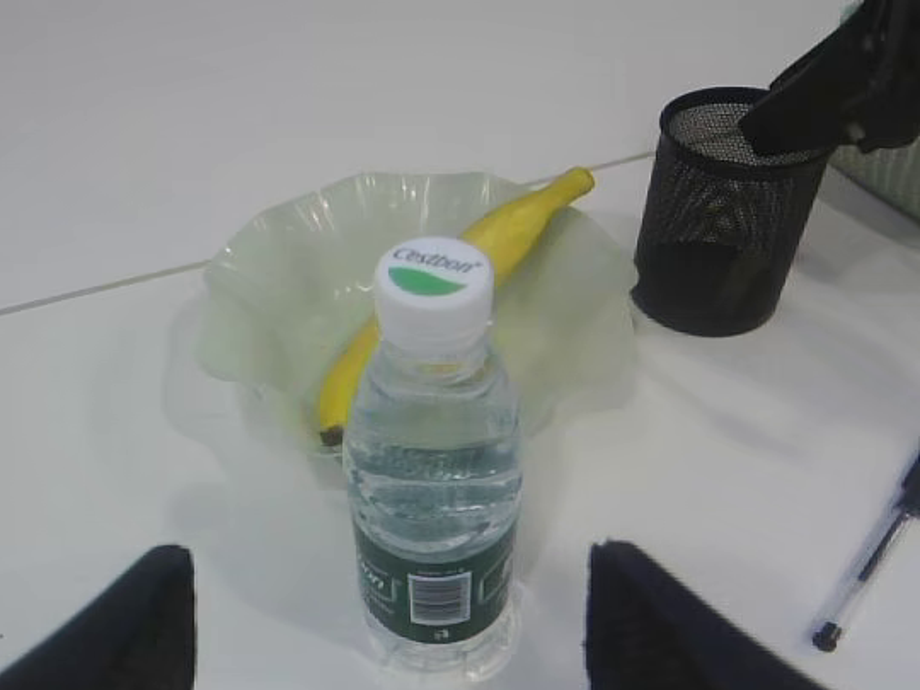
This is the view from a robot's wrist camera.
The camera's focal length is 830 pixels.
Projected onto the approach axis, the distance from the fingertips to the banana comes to 34 cm.
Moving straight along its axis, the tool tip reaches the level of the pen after 22 cm.
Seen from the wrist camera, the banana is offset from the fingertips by 6 cm right.
